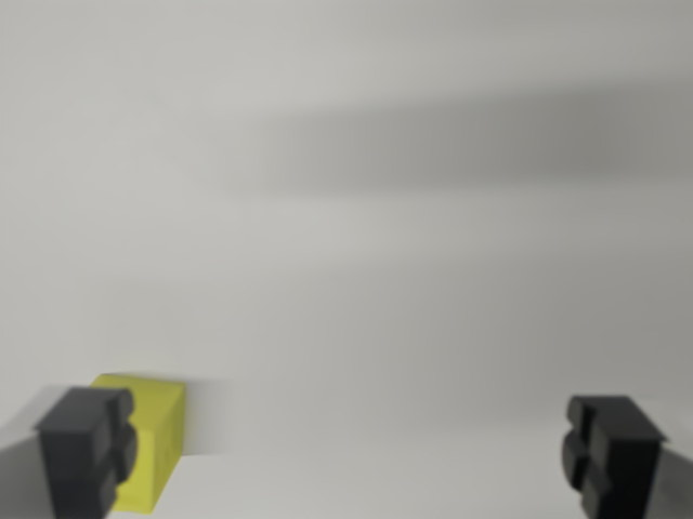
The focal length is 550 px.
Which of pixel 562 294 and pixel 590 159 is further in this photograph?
pixel 562 294

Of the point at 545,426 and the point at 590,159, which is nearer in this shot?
the point at 590,159

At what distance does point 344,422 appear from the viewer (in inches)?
13.83

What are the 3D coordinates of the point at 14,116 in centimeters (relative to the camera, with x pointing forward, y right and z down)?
(30.5, -18.8, -8.0)

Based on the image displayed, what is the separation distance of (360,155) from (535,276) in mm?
123

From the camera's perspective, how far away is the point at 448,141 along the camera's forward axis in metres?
0.30

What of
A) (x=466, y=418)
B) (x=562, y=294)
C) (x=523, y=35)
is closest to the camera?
(x=523, y=35)

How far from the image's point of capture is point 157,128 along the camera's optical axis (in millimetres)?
303

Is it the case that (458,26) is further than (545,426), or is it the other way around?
(545,426)

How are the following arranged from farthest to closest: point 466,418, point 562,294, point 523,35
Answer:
point 466,418, point 562,294, point 523,35

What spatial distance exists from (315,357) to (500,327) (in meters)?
0.11

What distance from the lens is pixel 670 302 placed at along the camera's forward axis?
31.9cm

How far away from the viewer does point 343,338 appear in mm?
335

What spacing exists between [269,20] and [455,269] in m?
0.17

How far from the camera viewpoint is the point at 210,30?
0.29m

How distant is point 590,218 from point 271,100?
0.19 m

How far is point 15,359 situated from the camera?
34.5cm

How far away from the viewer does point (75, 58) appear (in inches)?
11.60

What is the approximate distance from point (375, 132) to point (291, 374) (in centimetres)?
15.7

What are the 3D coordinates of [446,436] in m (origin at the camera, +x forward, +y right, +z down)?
(0.351, 0.058, 0.112)

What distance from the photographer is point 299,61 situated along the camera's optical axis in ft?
0.95

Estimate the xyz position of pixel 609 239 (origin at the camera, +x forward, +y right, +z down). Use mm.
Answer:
(310, 143, -12)

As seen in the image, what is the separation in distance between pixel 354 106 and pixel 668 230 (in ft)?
0.61
